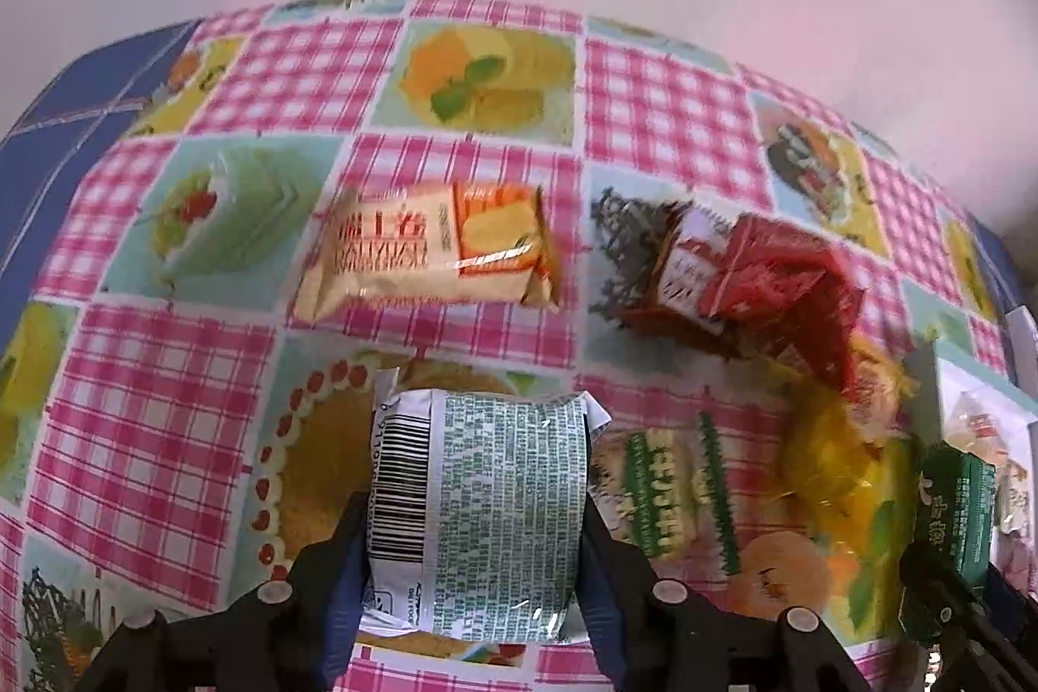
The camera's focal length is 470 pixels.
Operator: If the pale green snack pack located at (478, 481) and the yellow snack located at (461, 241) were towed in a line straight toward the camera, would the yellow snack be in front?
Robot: no
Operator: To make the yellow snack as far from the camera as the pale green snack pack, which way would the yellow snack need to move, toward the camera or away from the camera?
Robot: toward the camera
